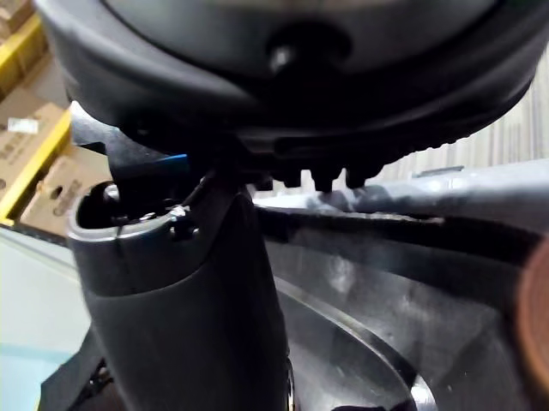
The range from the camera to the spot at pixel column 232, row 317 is 6.5 centimetres.
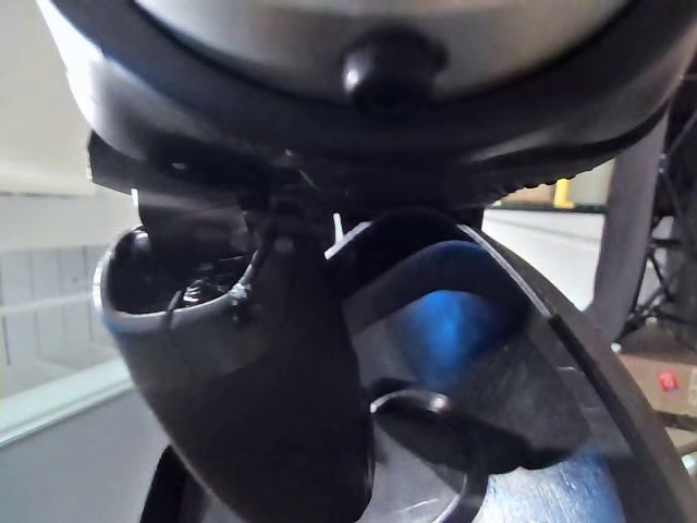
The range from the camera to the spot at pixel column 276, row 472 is 7.9 centimetres.
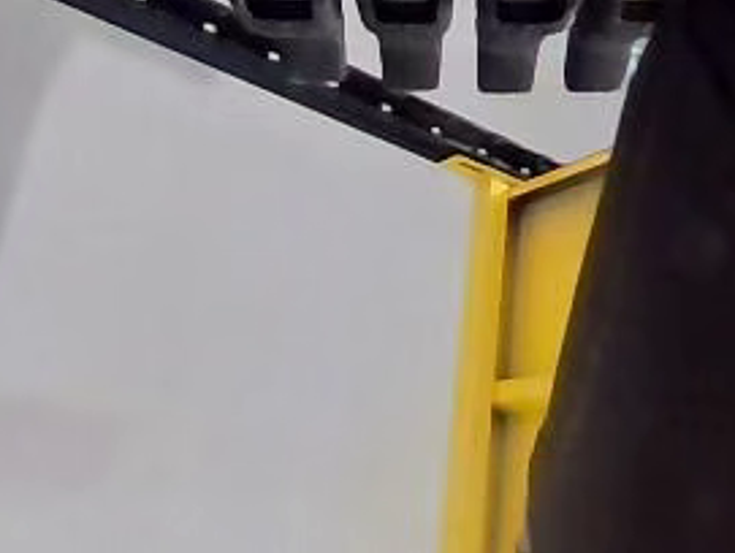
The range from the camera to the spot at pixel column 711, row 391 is 5.4 centimetres.
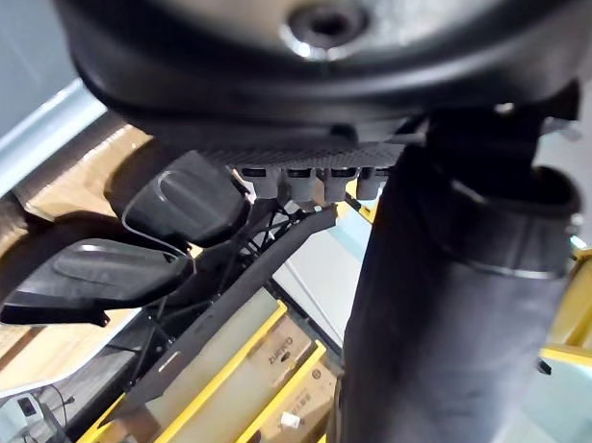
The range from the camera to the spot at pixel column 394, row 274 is 6.0 centimetres.
